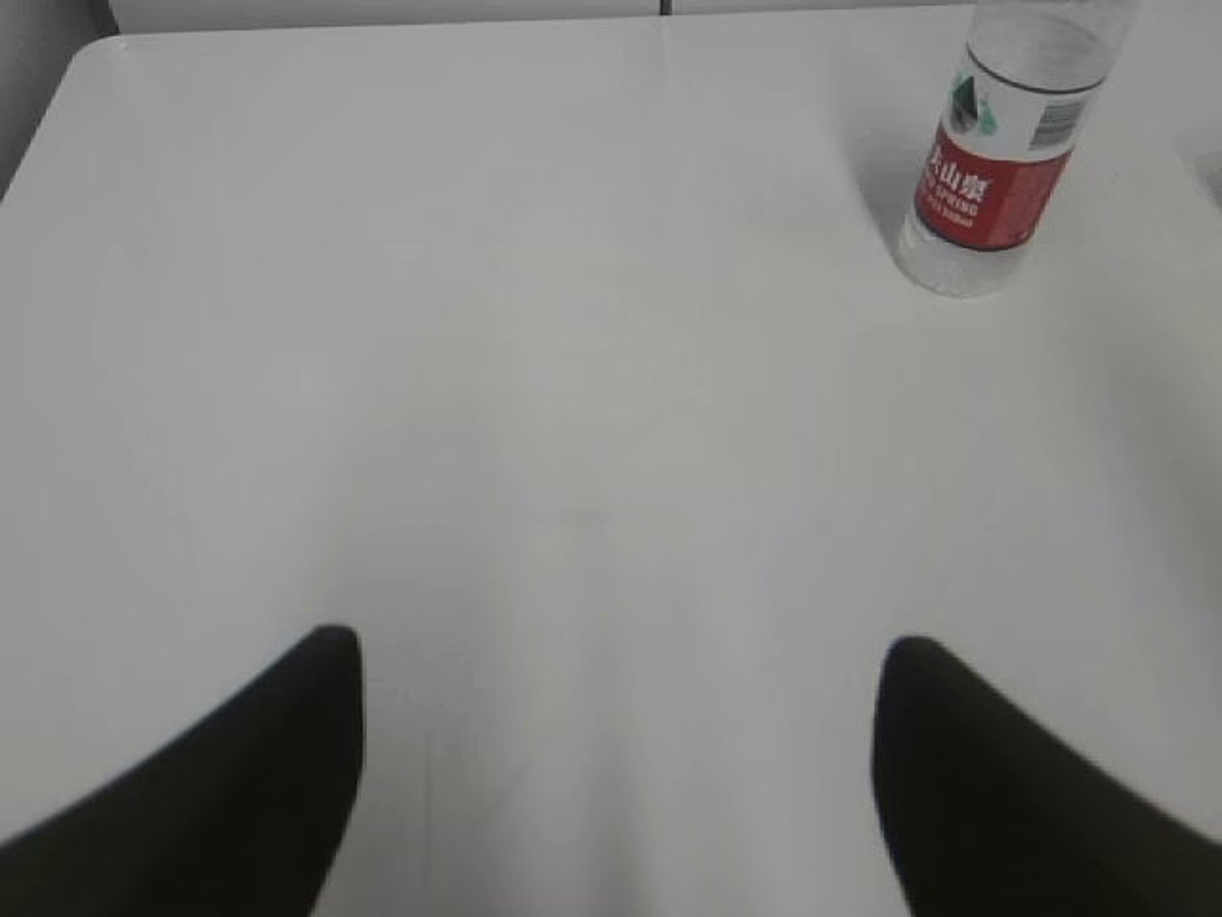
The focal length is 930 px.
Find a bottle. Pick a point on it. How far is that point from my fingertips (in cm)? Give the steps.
Where the fingertips would meet: pixel (634, 685), depth ≈ 12.0 cm
Bottle: pixel (1037, 62), depth ≈ 37.2 cm
Ahead = object depth − fingertip depth = 37.2 − 12.0 = 25.2 cm
Right of the fingertips ≈ 16.3 cm
Down from the fingertips ≈ -17.8 cm
Straight-line distance = √(ahead² + right² + down²) = √(25.2² + 16.3² + (-17.8)²) = 34.9 cm
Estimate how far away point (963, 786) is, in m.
0.095
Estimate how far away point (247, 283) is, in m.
0.480
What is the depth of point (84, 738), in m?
0.333
